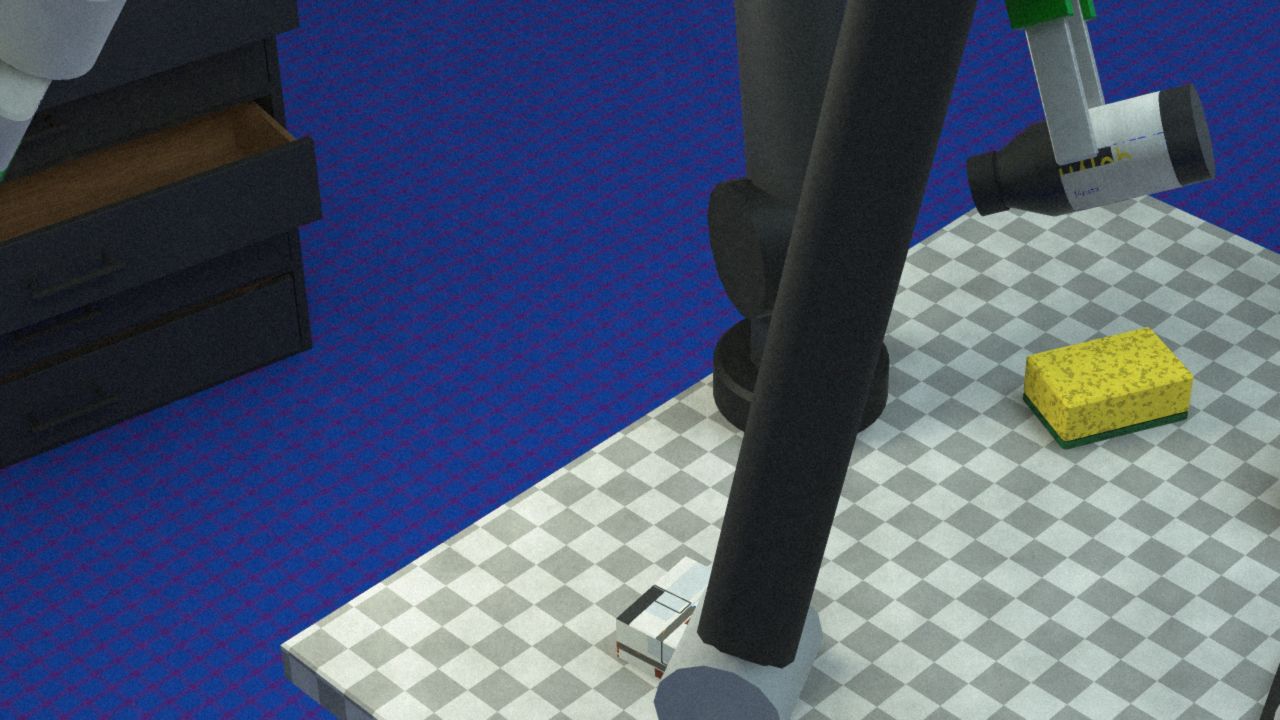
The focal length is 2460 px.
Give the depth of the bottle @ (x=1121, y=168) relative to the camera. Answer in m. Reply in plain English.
It's about 1.16 meters away.
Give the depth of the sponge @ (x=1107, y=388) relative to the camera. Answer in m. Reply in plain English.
It's about 1.57 meters away.
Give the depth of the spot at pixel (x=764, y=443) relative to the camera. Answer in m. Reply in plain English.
It's about 1.15 meters away.
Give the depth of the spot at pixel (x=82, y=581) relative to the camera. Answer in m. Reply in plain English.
It's about 2.76 meters away.
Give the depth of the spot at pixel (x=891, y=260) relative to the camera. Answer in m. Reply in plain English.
It's about 1.07 meters away.
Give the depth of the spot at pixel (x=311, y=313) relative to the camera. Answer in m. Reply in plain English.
It's about 3.17 meters away.
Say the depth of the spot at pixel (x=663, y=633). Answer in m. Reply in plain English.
It's roughly 1.40 meters from the lens.
